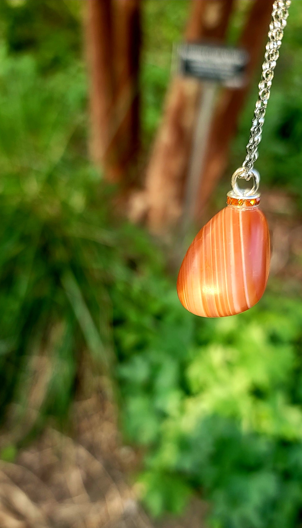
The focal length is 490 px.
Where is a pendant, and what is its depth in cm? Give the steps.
Position in the image: (227, 257)
Endpoints: (205, 317), (258, 175)
Apparent size = √((258 - 205)² + (317 - 175)²) = 152 px
Physical size ≈ 3.4 cm
Depth = focal length · physical size / apparent size = 490 · 3.4 / 152 = 11.0 cm
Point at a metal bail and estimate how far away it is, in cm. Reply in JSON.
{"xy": [245, 191], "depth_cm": 10.7}
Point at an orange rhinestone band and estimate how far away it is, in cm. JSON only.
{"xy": [243, 201], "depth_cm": 10.7}
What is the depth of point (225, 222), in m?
0.110
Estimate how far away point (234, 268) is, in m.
0.107
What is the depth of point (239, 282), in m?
0.107
